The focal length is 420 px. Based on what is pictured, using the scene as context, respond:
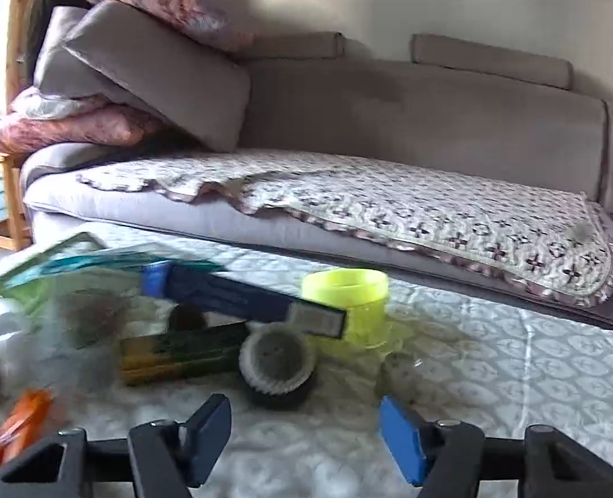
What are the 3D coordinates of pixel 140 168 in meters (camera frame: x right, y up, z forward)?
(-0.355, 0.181, 0.855)

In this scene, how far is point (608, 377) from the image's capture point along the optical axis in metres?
0.18

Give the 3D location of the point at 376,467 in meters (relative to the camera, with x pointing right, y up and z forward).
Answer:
(0.025, -0.078, 0.136)

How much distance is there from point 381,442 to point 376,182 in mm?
698

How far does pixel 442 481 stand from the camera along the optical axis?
0.06 meters

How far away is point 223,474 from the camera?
13.1 centimetres

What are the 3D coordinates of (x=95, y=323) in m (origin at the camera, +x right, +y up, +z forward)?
(-0.099, -0.032, 0.179)

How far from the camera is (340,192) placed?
676 millimetres

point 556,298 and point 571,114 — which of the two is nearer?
point 556,298

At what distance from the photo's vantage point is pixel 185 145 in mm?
1122

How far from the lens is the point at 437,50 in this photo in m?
1.05

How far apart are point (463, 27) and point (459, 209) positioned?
75.1 cm

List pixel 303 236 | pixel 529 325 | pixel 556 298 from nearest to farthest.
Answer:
pixel 529 325, pixel 556 298, pixel 303 236

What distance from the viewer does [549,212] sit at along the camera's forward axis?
0.68 metres

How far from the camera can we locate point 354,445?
0.15 meters

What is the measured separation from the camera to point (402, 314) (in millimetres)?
241

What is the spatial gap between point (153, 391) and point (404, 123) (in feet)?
3.54

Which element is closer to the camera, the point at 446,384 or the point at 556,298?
the point at 446,384

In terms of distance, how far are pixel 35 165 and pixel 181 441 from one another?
109.2 centimetres

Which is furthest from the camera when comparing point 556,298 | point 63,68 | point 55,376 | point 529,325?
point 63,68

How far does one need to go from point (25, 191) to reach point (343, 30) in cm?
101.1

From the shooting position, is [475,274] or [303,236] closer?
[475,274]

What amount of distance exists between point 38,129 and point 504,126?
122.4cm
